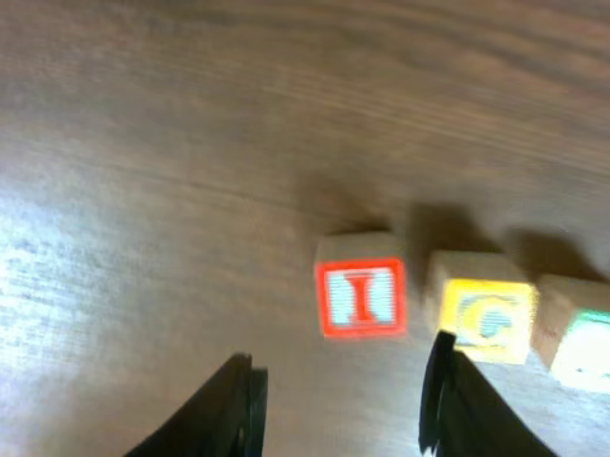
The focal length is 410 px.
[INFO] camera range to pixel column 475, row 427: 0.063 metres
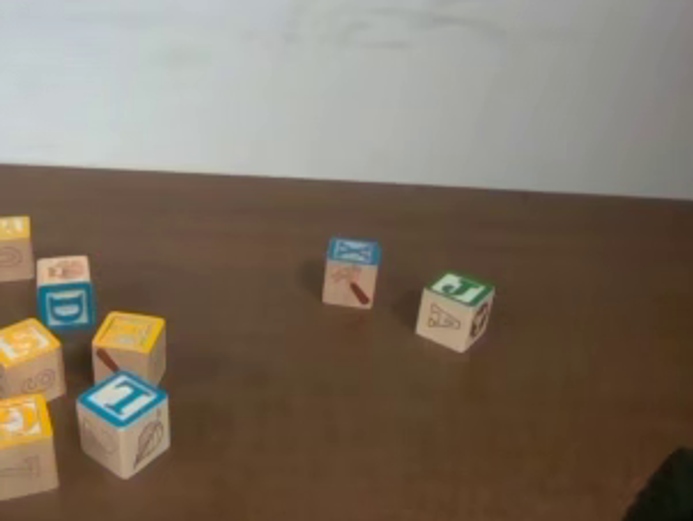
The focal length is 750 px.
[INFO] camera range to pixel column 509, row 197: 0.644 metres
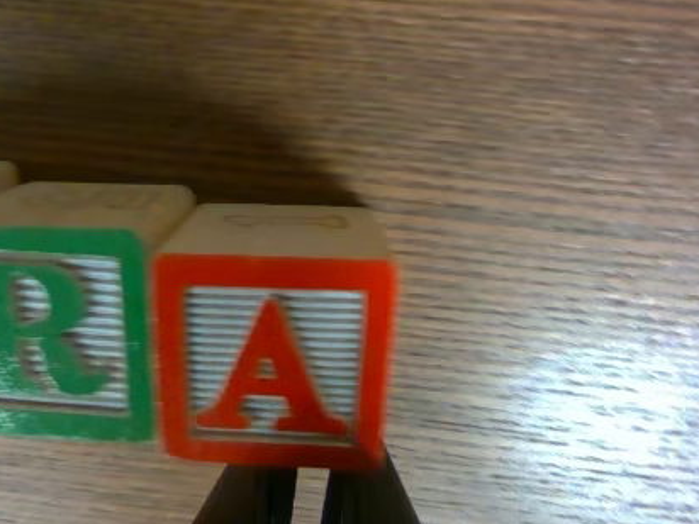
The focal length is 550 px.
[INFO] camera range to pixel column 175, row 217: 0.079 metres
